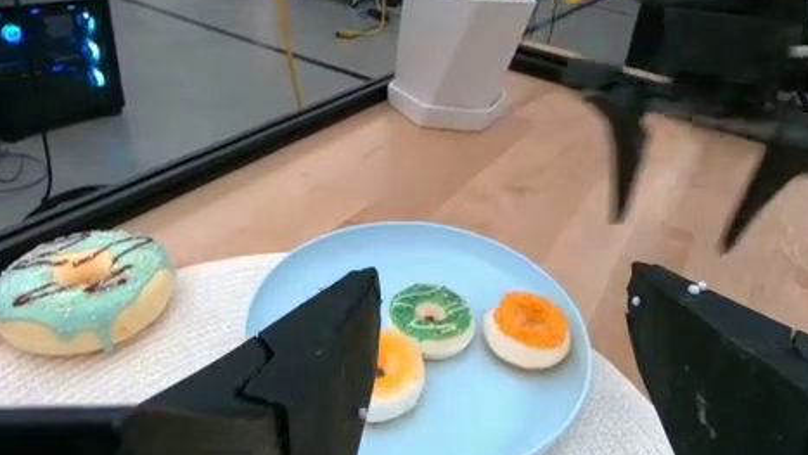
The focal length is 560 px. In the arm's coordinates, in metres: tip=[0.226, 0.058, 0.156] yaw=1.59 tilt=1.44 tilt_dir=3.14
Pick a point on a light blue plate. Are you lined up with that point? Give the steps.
Light blue plate: at (495, 410)
Going straight down, the gripper lands: below the image
Gap right in the image ≈ 0.041 m
Gap up in the image ≈ 0.111 m
Image right, in the arm's axes = (cos(yaw), sin(yaw)) = (cos(1.59), sin(1.59)) = (-0.019, 1.000)
Image up, in the arm's axes = (-sin(yaw), cos(yaw)) = (-1.000, -0.019)
Move = gap right * image right + gap up * image up = 0.041 * (-0.019, 1.000) + 0.111 * (-1.000, -0.019) = (-0.112, 0.039) m
Goal = tip + move = (0.226, 0.058) + (-0.112, 0.039) = (0.114, 0.097) m
Length of the move = sqrt((-0.112)^2 + 0.039^2) = 0.119 m
Lined up (within 0.02 m)? 0.119 >= 0.02, so no
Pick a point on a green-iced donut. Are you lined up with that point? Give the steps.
Green-iced donut: at (429, 308)
Going straight down, the gripper lands: below the image
Gap right in the image ≈ 0.003 m
Gap up in the image ≈ 0.164 m
Image right, in the arm's axes = (cos(yaw), sin(yaw)) = (cos(1.59), sin(1.59)) = (-0.019, 1.000)
Image up, in the arm's axes = (-sin(yaw), cos(yaw)) = (-1.000, -0.019)
Move = gap right * image right + gap up * image up = 0.003 * (-0.019, 1.000) + 0.164 * (-1.000, -0.019) = (-0.164, 0.000) m
Goal = tip + move = (0.226, 0.058) + (-0.164, 0.000) = (0.062, 0.058) m
Length of the move = sqrt((-0.164)^2 + 0.000^2) = 0.164 m
Lined up (within 0.02 m)? 0.164 >= 0.02, so no
